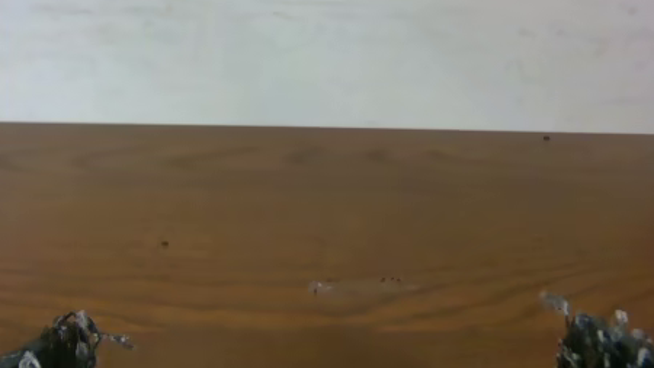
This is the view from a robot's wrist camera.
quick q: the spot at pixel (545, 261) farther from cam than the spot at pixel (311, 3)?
no

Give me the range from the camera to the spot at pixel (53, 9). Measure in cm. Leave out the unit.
53.1

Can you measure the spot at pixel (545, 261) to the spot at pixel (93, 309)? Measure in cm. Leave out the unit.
36.0

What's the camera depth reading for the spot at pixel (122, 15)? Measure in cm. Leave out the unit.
53.8

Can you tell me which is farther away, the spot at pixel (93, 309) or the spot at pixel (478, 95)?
spot at pixel (478, 95)

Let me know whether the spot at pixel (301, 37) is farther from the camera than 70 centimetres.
no

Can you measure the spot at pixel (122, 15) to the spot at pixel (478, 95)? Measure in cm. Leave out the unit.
44.4

